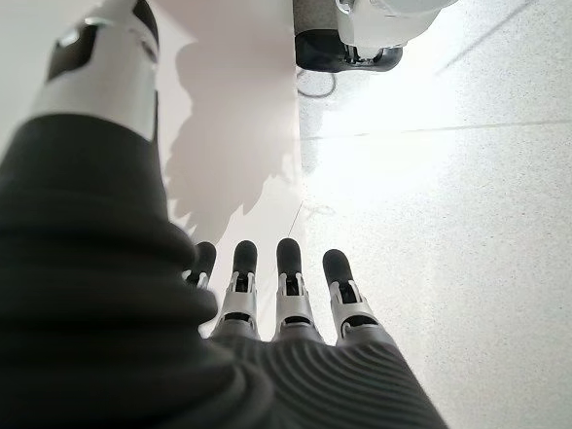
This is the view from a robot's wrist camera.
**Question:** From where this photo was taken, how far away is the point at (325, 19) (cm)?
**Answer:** Close to 50.4 centimetres.

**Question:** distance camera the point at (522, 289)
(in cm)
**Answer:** Roughly 64.7 centimetres from the viewpoint.

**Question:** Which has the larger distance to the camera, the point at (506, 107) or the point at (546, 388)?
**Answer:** My answer is the point at (546, 388).

